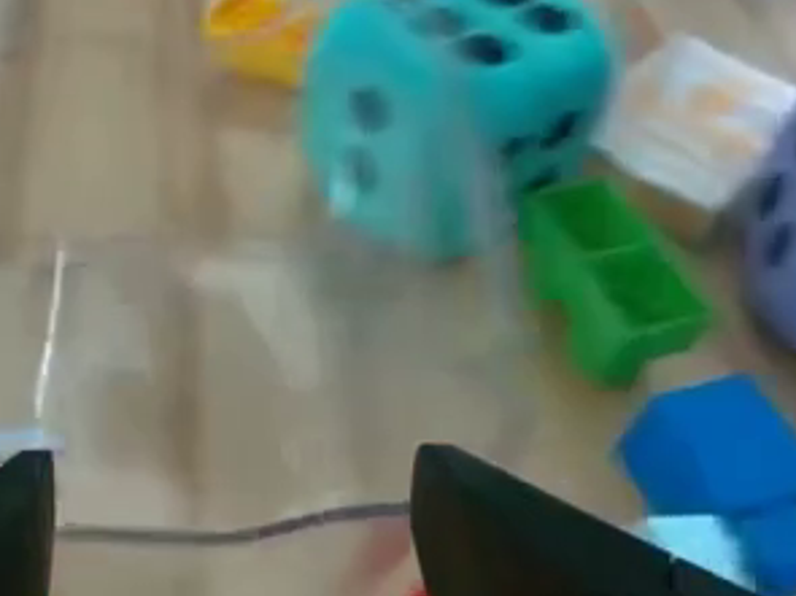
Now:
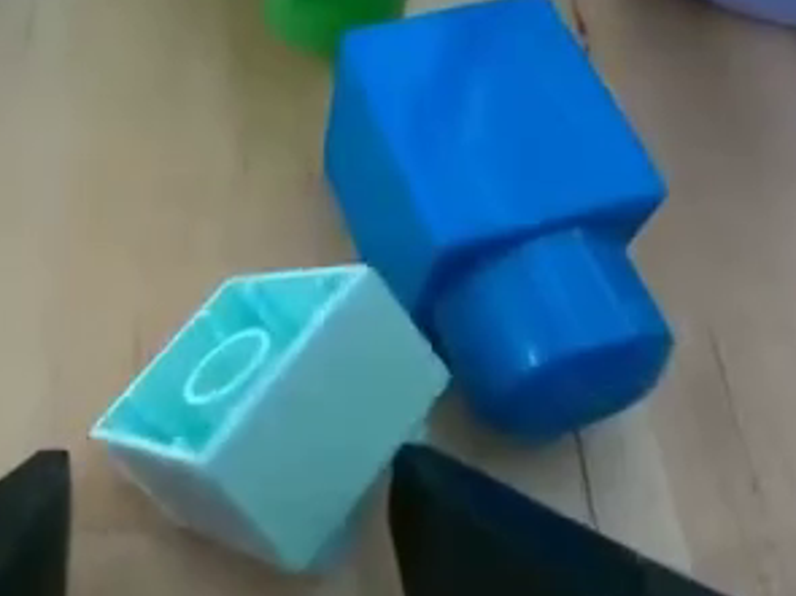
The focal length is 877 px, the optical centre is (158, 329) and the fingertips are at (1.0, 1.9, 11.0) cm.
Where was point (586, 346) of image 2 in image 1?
out of view
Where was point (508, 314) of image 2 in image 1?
[761, 542]
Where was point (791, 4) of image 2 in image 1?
out of view
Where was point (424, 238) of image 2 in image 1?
[716, 504]
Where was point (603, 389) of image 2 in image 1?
out of view
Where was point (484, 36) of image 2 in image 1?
[723, 401]
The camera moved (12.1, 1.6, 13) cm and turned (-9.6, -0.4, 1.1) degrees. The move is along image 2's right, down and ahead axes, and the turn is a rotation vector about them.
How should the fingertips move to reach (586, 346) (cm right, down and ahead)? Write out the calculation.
Same point in image 1: out of view, so can't triangulate
Depth by eye ≈ 10.4 cm
Right of the camera = (x - centre x) * depth / focal length = (586 - 158) * 10.4 / 877 = 5.1 cm
Down from the camera = (y - centre y) * depth / focal length = (346 - 329) * 10.4 / 877 = 0.2 cm
Offset = (right, down, depth) - fingertips = (5.1, 0.2, 10.4) - (1.0, 1.9, 11.0) = (4.1, -1.7, -0.6) cm
Between the fingers? maybe
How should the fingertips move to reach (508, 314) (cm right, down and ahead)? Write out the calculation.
Same point in image 1: (761, 542)
Lens distortion: small
Corrected for the turn = (761, 542) rotated by (9.6, 0.4, -1.1) degrees = (757, 380)
Disparity in x = 757 - 508 = 249 px
Pixels from centre = 757 - 158 = 599 px
Depth = (focal length * move right - pixels from centre * move ahead) / disparity = (877 * 12.1 - 599 * 13) / 249 = (10611.7 - 7787) / 249 = 2824.7 / 249 = 11.3 cm
Right of the camera = (x - centre x) * depth / focal length = (508 - 158) * 11.3 / 877 = 4.5 cm
Down from the camera = (y - centre y) * depth / focal length = (314 - 329) * 11.3 / 877 = -0.2 cm
Offset = (right, down, depth) - fingertips = (4.5, -0.2, 11.3) - (1.0, 1.9, 11.0) = (3.5, -2.1, 0.3) cm
Between the fingers? no
